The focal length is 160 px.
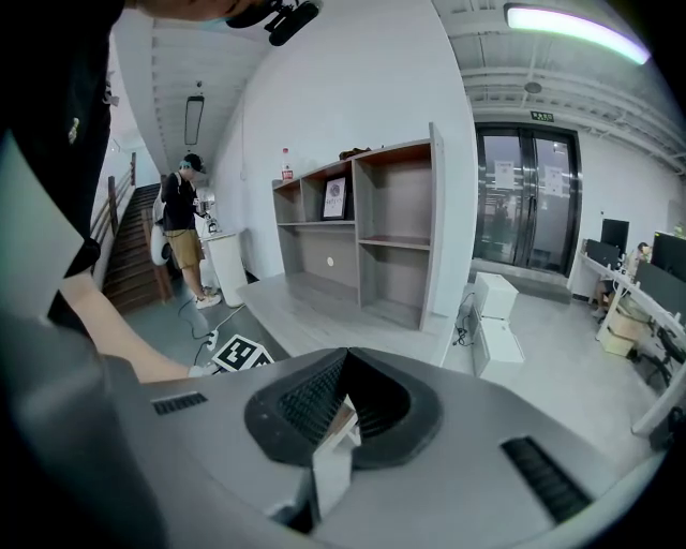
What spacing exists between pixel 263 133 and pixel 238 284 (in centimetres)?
150.5

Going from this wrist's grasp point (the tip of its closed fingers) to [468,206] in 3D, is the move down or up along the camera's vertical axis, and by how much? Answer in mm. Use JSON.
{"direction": "up", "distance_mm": 246}

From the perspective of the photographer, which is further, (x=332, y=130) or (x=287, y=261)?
(x=287, y=261)

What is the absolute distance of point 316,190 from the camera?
74.8 centimetres

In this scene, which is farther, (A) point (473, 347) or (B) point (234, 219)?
(B) point (234, 219)

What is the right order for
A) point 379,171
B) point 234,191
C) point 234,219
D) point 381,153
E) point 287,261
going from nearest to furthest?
point 381,153 → point 379,171 → point 287,261 → point 234,191 → point 234,219

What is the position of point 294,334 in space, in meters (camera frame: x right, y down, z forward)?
(-0.178, 0.220, 0.521)

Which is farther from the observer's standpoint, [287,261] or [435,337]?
[287,261]

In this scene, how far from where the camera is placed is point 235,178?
1760 millimetres

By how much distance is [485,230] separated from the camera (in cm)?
227.2

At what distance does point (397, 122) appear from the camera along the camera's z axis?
44.8 centimetres

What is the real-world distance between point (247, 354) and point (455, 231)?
615 millimetres

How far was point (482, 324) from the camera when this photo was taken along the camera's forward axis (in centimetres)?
105.9

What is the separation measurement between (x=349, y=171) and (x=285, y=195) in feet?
1.710

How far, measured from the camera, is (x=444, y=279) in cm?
51.8

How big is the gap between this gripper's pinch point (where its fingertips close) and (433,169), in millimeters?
440

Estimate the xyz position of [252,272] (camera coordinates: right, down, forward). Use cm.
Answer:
(-136.8, 4.0, 217.4)

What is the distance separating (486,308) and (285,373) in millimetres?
1623

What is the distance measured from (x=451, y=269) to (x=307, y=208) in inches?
26.12

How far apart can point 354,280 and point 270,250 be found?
1032mm

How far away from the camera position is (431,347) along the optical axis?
0.419m

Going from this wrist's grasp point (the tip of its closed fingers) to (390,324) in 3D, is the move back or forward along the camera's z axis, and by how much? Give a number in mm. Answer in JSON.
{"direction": "forward", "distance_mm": 437}

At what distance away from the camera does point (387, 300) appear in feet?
2.276

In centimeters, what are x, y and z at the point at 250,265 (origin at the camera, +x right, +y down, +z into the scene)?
(-138.4, -6.9, 214.2)

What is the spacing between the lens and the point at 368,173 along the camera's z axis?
538 mm

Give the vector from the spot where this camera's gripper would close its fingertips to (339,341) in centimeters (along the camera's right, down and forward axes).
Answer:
(-1.4, 17.1, 37.6)

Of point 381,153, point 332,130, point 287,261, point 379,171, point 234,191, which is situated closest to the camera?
point 381,153
